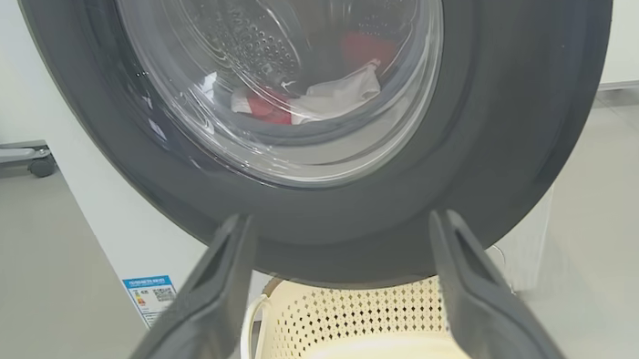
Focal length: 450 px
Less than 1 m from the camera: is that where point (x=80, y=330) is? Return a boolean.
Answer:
true
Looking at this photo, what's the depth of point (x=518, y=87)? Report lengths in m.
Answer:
It's 0.280 m away.
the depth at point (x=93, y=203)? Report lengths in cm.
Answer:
Close to 55.6 cm.
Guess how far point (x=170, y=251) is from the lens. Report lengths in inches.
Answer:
About 23.2 in.
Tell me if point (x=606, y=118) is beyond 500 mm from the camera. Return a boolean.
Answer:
true
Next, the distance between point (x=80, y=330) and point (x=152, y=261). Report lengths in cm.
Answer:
I get 15.2 cm.
